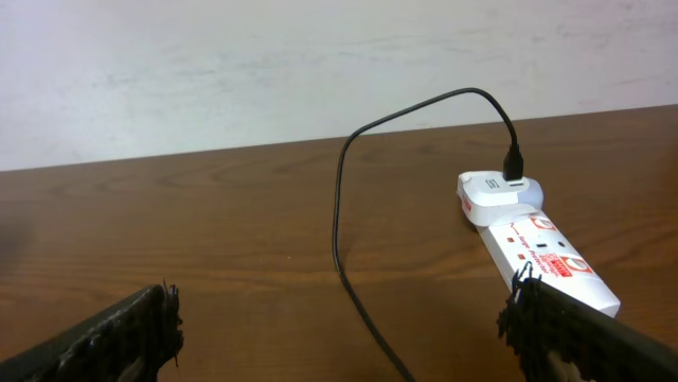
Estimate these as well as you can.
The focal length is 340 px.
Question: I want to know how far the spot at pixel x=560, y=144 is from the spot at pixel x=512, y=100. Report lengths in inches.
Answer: 4.8in.

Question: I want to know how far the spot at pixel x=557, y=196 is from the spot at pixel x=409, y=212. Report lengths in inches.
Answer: 6.9in.

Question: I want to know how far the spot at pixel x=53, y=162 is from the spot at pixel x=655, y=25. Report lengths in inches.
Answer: 42.0in.

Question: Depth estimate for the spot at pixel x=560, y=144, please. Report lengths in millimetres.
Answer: 504mm.

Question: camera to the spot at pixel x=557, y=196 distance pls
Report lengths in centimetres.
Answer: 40.2cm.

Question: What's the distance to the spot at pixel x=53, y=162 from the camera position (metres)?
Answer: 0.663m.

